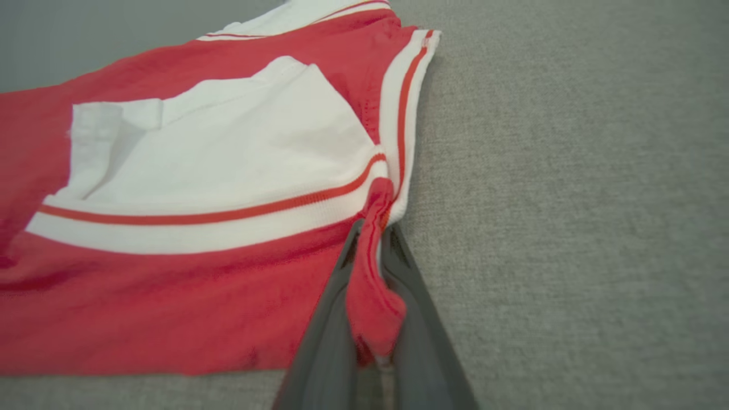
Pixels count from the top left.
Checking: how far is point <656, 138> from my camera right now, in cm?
10.3 cm
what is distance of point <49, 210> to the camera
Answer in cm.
11.4 cm
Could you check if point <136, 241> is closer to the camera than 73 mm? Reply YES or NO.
NO
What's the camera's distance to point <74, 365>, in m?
0.089 m
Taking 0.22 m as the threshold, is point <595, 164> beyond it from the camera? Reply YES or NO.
NO
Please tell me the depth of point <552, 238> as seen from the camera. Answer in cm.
8.8 cm
